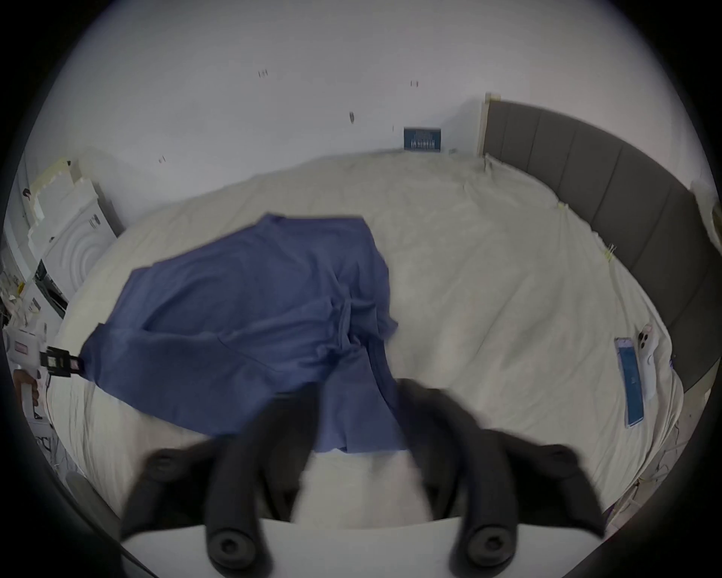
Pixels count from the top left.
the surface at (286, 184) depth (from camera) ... 598 mm
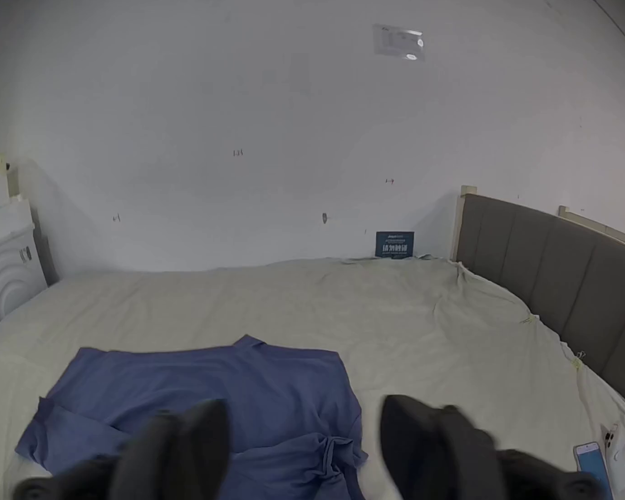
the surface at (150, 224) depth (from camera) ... 1024 mm
